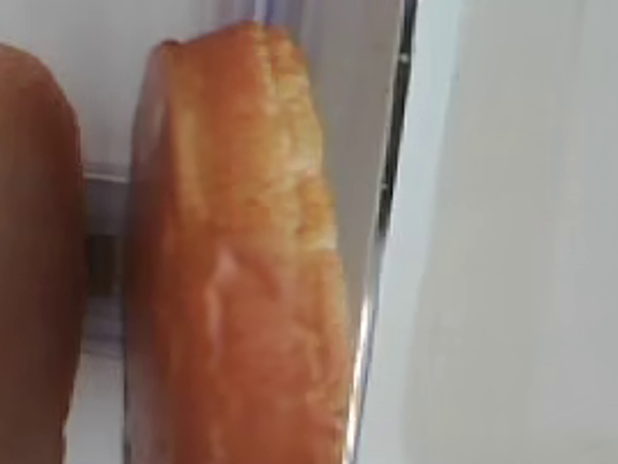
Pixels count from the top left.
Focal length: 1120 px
Prompt: From the camera, how far is pixel [198, 120]? I need it in m.
Response: Around 0.132 m.

Prompt: Estimate the distance that separates pixel [373, 79] and pixel [198, 120]. I need it in m.
Response: Around 0.076 m.

Prompt: Is pixel [373, 79] in front of pixel [24, 352], as seen from the camera? Yes or no?
Response: No.

Prompt: Could you check if pixel [352, 228] is closer to the camera than 0.13 m? Yes or no?
Response: No.

Prompt: I'd like the distance from the camera to pixel [359, 435]. I need it in m.
Response: Around 0.222 m.

Prompt: Estimate depth: pixel [44, 460]. I need it in m.
Response: Around 0.190 m.

